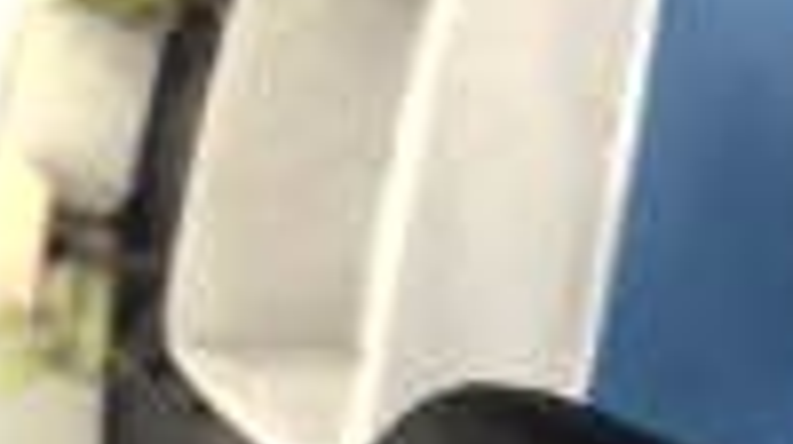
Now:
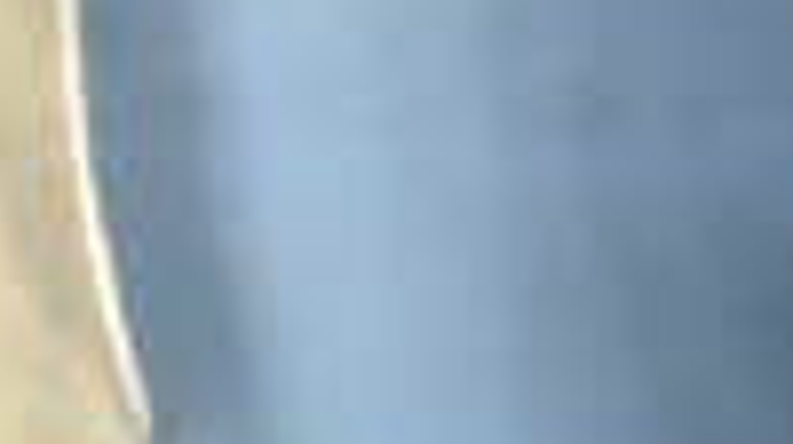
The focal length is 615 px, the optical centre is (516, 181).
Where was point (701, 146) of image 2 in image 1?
out of view
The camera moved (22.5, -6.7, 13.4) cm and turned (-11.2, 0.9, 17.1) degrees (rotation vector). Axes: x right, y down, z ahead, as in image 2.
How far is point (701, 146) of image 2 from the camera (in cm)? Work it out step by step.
Same point in image 1: out of view, so can't triangulate
Depth by eye ≈ 9.5 cm
